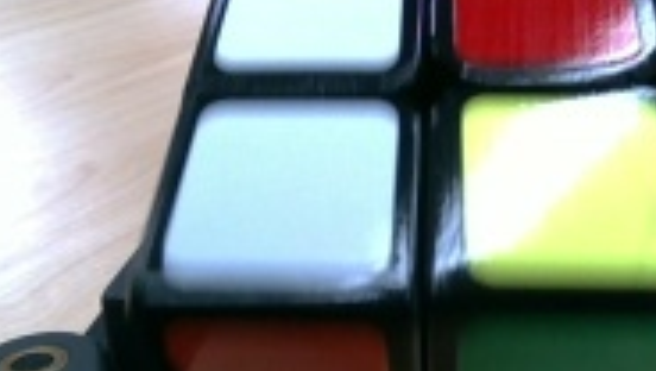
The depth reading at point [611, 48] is 6.5 cm.
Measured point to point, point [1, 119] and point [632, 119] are 29.2 cm apart.
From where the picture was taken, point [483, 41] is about 6.7 cm away.
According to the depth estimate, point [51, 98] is 32.4 cm from the camera.
